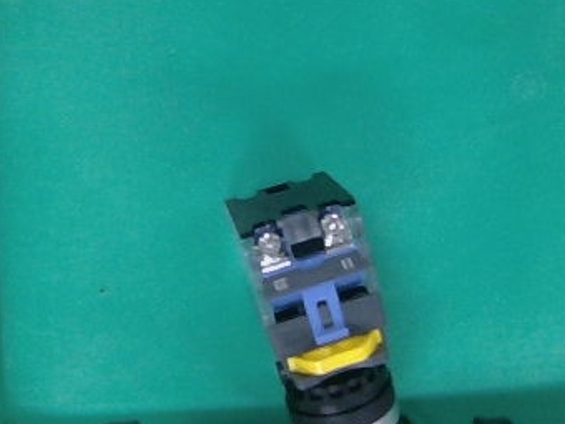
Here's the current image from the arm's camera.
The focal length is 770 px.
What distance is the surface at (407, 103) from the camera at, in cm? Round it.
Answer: Seen from the camera, the surface at (407, 103) lies at a depth of 22 cm.
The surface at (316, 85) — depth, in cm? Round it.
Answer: Along the camera's viewing axis, the surface at (316, 85) is 21 cm out.
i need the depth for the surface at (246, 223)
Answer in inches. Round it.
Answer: The surface at (246, 223) has a depth from the camera of 8 in.
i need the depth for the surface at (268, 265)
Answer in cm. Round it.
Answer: Looking through the camera, the surface at (268, 265) is about 19 cm away.
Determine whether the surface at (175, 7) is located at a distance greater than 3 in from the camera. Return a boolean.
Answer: true
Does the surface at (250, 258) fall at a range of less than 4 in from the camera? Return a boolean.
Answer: false
